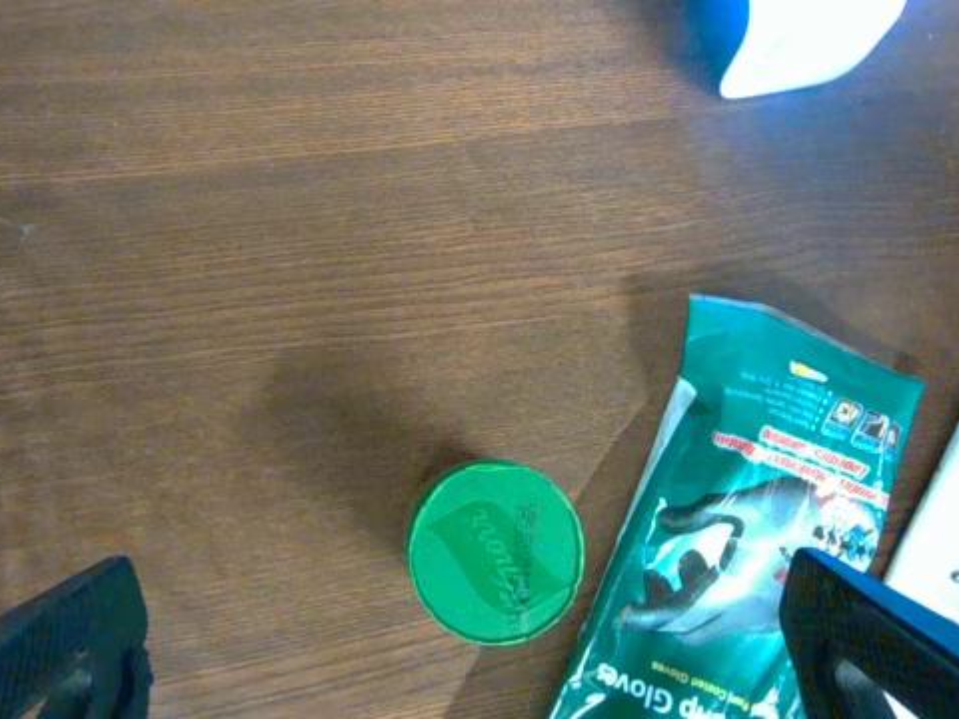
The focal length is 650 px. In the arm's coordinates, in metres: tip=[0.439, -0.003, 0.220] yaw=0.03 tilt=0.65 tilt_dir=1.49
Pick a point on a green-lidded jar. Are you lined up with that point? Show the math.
Green-lidded jar: at (494, 532)
Where the gripper would land if lowered vertically: (430, 527)
Error right in the image ≈ 0.024 m
Error up in the image ≈ -0.002 m
Image right, in the arm's axes = (cos(yaw), sin(yaw)) = (cos(0.03), sin(0.03)) = (1.000, 0.030)
Image up, in the arm's axes = (-sin(yaw), cos(yaw)) = (-0.030, 1.000)
Move = error right × image right + error up × image up = 0.024 × (1.000, 0.030) + (-0.002) × (-0.030, 1.000) = (0.024, -0.001) m
New position = tip + move = (0.439, -0.003) + (0.024, -0.001) = (0.463, -0.004) m
Length of the move = √(0.024² + (-0.001)²) = 0.024 m
Lined up (within 0.02 m)? 0.024 ≥ 0.02, so no
